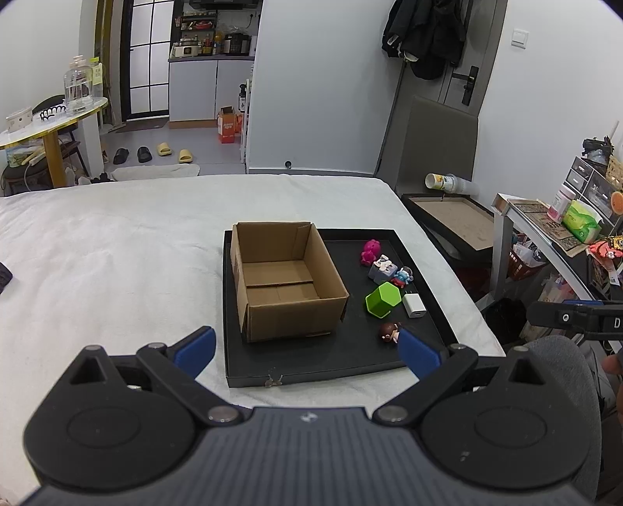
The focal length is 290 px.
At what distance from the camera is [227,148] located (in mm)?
2149

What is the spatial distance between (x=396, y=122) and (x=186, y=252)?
63.58 inches

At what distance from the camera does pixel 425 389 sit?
68mm

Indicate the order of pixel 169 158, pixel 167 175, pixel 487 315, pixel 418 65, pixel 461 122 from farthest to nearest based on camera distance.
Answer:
1. pixel 169 158
2. pixel 167 175
3. pixel 418 65
4. pixel 461 122
5. pixel 487 315

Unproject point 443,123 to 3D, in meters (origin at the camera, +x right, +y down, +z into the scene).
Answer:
(0.525, -0.535, 0.951)

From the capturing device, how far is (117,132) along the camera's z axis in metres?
2.30

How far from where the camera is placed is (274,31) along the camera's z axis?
126.1 centimetres

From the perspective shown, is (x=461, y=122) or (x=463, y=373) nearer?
(x=463, y=373)

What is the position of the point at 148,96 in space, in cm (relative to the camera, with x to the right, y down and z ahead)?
(-177.6, -183.7, 249.5)

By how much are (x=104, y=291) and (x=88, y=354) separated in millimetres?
493

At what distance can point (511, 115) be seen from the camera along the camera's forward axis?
821mm

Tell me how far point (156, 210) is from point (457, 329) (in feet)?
2.47

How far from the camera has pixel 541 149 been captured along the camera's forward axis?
2.371ft

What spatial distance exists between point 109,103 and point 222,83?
1.38 metres

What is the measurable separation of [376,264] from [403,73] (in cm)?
157.8

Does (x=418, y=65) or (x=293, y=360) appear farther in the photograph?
(x=418, y=65)

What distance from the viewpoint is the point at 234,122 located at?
6.931ft

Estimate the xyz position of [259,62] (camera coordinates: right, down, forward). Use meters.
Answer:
(-0.282, -1.154, 1.377)

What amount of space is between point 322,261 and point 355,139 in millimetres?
1548

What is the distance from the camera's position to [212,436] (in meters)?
0.05

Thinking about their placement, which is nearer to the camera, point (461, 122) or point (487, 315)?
point (487, 315)

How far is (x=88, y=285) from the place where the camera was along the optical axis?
1.489 feet

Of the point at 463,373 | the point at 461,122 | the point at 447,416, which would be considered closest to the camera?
the point at 447,416
